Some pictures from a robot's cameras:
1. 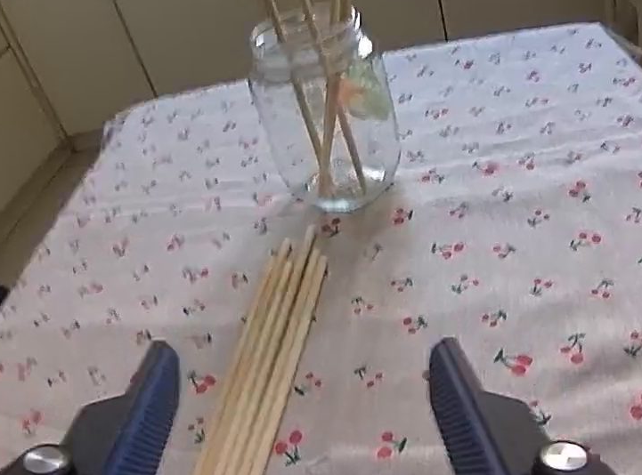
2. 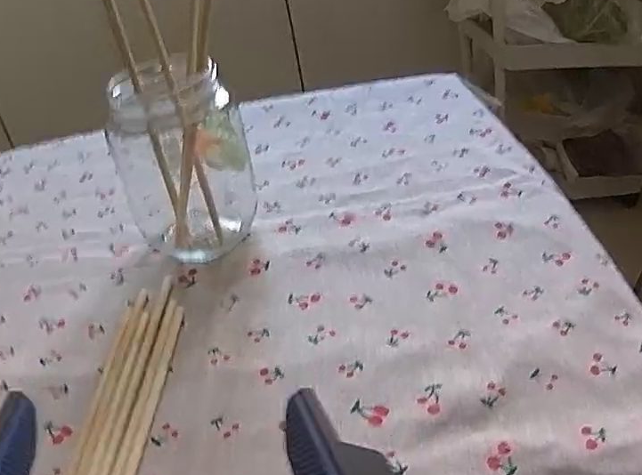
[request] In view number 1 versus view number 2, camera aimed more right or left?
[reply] left
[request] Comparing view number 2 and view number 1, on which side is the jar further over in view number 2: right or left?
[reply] left
